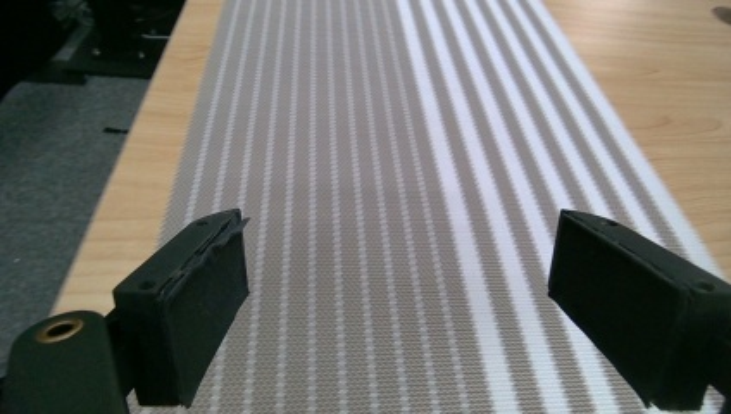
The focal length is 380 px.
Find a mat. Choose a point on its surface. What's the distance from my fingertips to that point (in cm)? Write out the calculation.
Where the fingertips would meet: at (397, 232), depth ≈ 11.4 cm
Mat: at (406, 171), depth ≈ 22.6 cm
Forward = object depth - fingertip depth = 22.6 - 11.4 = 11.2 cm
Right of the fingertips ≈ 1.5 cm
Down from the fingertips ≈ -2.9 cm
Straight-line distance = sqrt(forward^2 + right^2 + down^2) = sqrt(11.2^2 + 1.5^2 + (-2.9)^2) = 11.7 cm
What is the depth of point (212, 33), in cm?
28.6
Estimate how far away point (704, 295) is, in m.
0.061
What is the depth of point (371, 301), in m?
0.178
